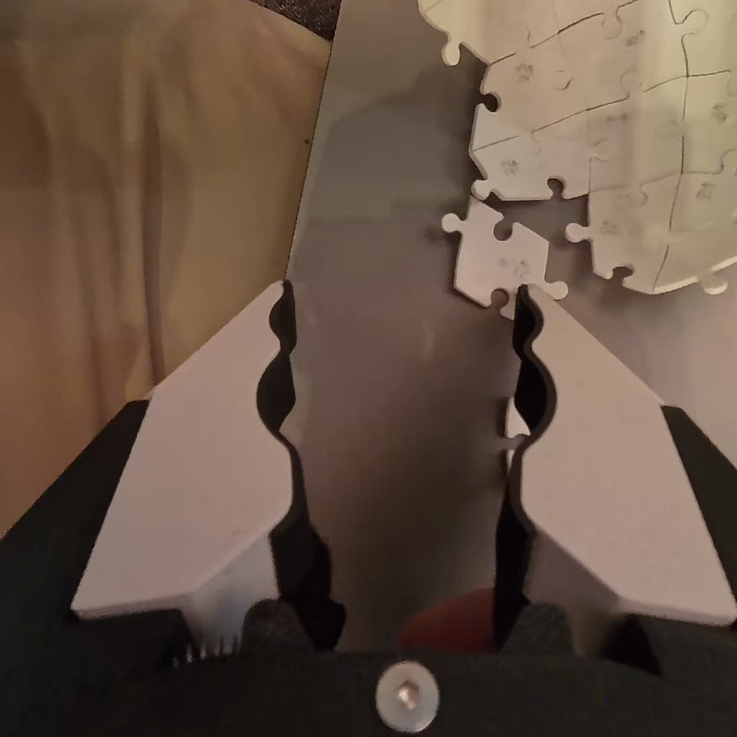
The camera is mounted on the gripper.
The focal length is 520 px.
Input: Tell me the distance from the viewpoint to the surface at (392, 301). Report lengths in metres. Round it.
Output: Roughly 0.16 metres from the viewpoint.
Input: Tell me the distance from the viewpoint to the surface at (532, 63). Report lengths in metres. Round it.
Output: Roughly 0.14 metres from the viewpoint.
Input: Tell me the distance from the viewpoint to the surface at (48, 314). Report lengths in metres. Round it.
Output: Roughly 0.18 metres from the viewpoint.
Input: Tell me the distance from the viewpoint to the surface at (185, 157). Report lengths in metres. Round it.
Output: Roughly 0.19 metres from the viewpoint.
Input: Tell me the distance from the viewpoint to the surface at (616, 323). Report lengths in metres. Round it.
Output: Roughly 0.15 metres from the viewpoint.
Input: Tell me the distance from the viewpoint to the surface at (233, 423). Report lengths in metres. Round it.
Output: Roughly 0.09 metres from the viewpoint.
